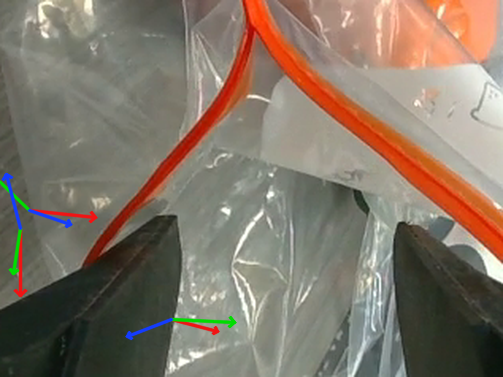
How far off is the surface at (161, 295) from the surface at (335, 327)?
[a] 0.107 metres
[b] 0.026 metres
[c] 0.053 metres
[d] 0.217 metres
d
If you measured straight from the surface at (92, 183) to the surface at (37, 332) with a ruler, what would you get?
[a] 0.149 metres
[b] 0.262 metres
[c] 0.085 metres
c
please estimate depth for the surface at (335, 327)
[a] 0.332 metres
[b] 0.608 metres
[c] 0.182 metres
a
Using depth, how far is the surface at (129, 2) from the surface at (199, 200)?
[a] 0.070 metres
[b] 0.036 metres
a
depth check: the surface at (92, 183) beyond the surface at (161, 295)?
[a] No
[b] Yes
b
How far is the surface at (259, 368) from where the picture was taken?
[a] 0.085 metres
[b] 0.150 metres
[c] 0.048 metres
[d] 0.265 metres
d
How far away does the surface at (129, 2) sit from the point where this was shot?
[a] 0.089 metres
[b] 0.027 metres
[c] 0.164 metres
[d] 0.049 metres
c
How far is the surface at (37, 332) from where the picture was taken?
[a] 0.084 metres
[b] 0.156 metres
a
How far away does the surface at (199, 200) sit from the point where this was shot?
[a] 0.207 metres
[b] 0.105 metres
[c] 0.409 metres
a
